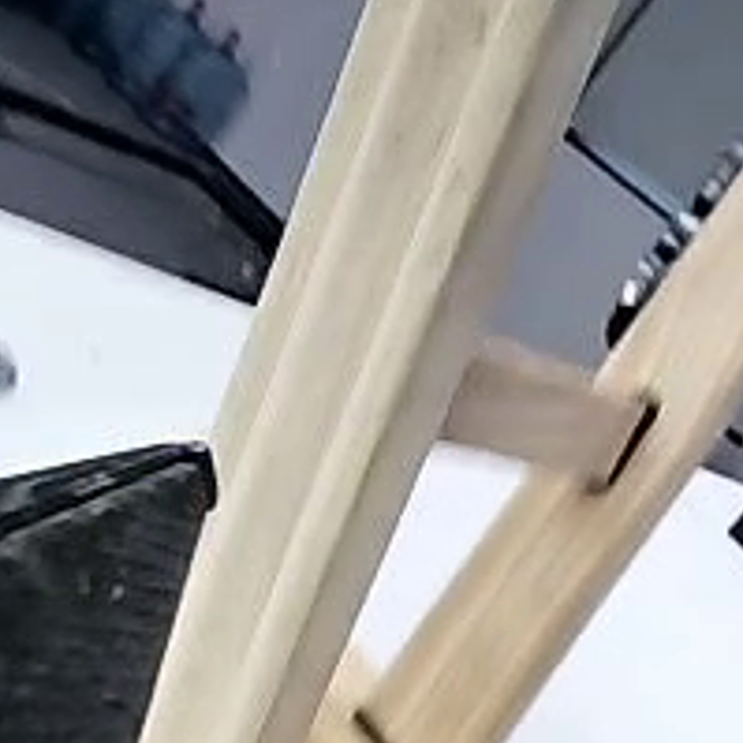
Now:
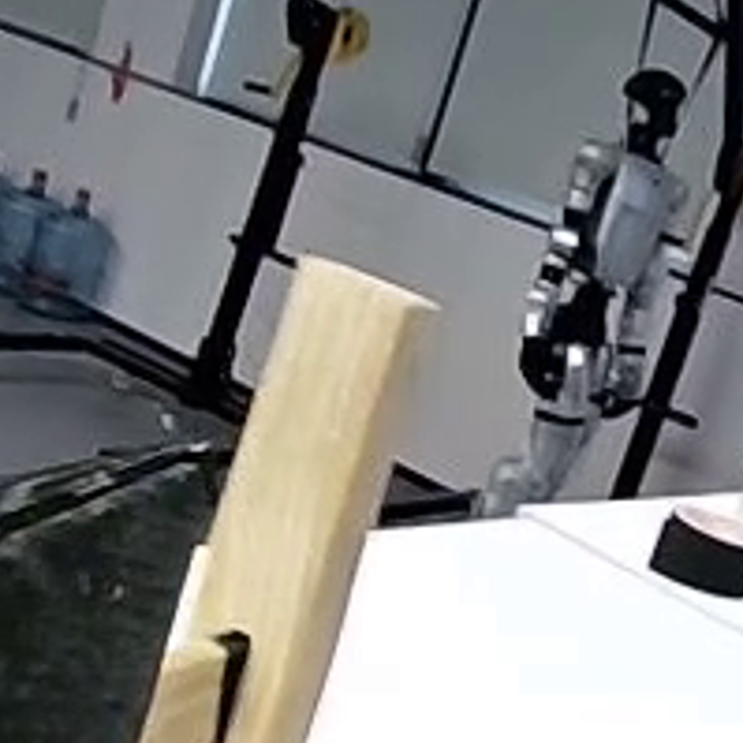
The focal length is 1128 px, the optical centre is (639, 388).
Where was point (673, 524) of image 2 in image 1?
out of view
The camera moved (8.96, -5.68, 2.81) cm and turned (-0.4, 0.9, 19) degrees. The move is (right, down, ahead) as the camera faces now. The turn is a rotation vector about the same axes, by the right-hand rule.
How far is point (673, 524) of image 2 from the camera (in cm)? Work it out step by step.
Match in image 1: out of view, so can't triangulate
Depth by eye ≈ 91.5 cm
